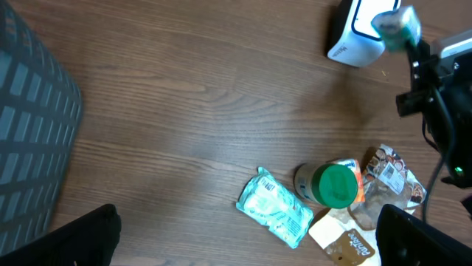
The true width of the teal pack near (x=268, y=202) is 6.8 centimetres.
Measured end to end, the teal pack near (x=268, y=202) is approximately 12.2 centimetres.
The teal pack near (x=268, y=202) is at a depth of 39.0 centimetres.
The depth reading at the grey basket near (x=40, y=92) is 23.9 centimetres.
